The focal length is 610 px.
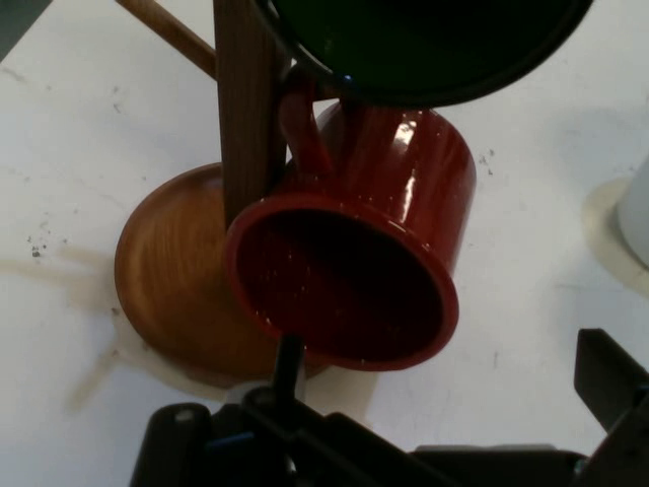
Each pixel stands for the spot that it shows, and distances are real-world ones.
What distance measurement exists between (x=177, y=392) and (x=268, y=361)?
0.156ft

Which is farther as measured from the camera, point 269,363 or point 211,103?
point 211,103

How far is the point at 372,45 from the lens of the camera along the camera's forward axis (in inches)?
7.25

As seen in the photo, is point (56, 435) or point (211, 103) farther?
point (211, 103)

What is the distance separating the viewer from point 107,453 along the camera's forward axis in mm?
290

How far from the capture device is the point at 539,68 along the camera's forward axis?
50.2cm

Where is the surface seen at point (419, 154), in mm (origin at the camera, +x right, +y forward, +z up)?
(39, 252, 36)

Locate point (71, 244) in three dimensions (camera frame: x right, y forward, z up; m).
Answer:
(-0.148, 0.360, -0.001)

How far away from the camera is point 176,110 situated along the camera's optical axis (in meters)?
0.437

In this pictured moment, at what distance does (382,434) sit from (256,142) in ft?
0.512

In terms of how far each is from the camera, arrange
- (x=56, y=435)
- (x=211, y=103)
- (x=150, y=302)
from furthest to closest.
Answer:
(x=211, y=103)
(x=150, y=302)
(x=56, y=435)

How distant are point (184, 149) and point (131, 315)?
0.136m

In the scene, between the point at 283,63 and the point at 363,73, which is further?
the point at 283,63

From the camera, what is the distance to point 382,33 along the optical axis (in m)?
0.187

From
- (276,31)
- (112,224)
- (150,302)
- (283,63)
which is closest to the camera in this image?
(276,31)

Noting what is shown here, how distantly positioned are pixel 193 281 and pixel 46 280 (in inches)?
3.23

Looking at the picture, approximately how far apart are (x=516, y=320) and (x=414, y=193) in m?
0.150

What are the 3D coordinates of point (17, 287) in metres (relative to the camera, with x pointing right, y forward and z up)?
(-0.169, 0.340, -0.025)

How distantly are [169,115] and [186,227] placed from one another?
0.114 meters

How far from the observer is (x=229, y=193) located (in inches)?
11.12

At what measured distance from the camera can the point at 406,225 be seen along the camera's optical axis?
221mm

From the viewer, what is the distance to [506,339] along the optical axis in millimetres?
343

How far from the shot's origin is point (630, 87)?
49.6 cm
